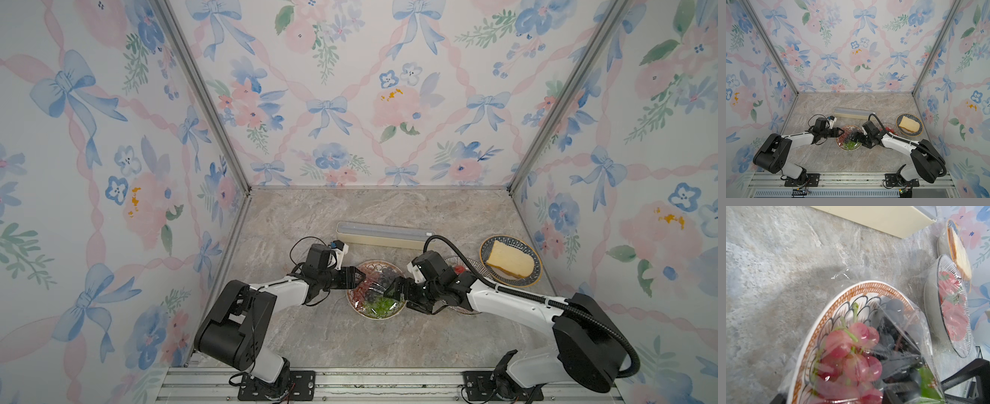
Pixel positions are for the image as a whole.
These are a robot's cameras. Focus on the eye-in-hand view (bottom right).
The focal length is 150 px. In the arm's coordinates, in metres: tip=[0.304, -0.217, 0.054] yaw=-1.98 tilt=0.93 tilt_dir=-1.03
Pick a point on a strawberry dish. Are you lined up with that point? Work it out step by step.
Strawberry dish: at (930, 307)
Going straight down, the gripper lands at: (832, 393)
Error right in the image ≈ 0.234 m
Error up in the image ≈ 0.095 m
Image right, in the arm's axes = (cos(yaw), sin(yaw)) = (cos(-1.98), sin(-1.98)) = (-0.398, -0.917)
Image up, in the arm's axes = (-sin(yaw), cos(yaw)) = (0.917, -0.398)
Move = error right · image right + error up · image up = 0.234 · (-0.398, -0.917) + 0.095 · (0.917, -0.398) = (-0.006, -0.252) m
New position = tip + move = (0.304, -0.217) + (-0.006, -0.252) = (0.298, -0.469) m
Distance to move = √((-0.006)² + (-0.252)²) = 0.252 m
Lined up (within 0.02 m)? 0.252 ≥ 0.02, so no
